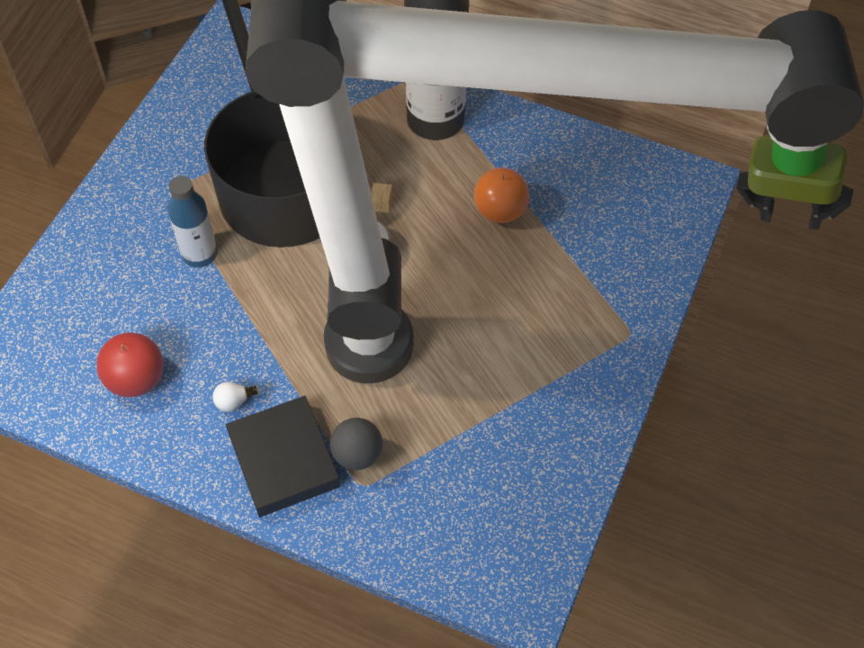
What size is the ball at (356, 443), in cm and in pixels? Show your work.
Physical size ≈ 6.3 cm
Edge pixels: (330, 443), (382, 443)
Apparent size = 382 - 330 = 52 px
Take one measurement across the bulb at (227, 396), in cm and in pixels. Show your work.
Physical size ≈ 4.8 cm
Edge pixels: (213, 396), (251, 396)
Apparent size = 251 - 213 = 38 px
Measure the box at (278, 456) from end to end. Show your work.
Physical size ≈ 10.6 cm
Edge pixels: (242, 470), (323, 440)
Apparent size = √((323 - 242)² + (470 - 440)²) = 86 px
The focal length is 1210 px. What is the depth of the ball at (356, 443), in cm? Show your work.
Distance from the camera = focal length × physical size / apparent size = 1210 × 6.3 / 52 = 146.6 cm
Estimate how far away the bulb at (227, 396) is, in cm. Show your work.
Distance from the camera = focal length × physical size / apparent size = 1210 × 4.8 / 38 = 152.8 cm
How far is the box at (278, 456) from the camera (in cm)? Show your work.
Distance from the camera = focal length × physical size / apparent size = 1210 × 10.6 / 86 = 149.1 cm
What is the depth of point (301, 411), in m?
1.538
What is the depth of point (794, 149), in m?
1.233
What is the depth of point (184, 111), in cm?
183.8
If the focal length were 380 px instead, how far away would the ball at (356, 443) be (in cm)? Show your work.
Distance from the camera = focal length × physical size / apparent size = 380 × 6.3 / 52 = 46.0 cm
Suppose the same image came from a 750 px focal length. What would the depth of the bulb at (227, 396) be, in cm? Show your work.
Distance from the camera = focal length × physical size / apparent size = 750 × 4.8 / 38 = 94.7 cm
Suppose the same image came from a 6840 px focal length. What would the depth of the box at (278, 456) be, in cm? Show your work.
Distance from the camera = focal length × physical size / apparent size = 6840 × 10.6 / 86 = 843.1 cm
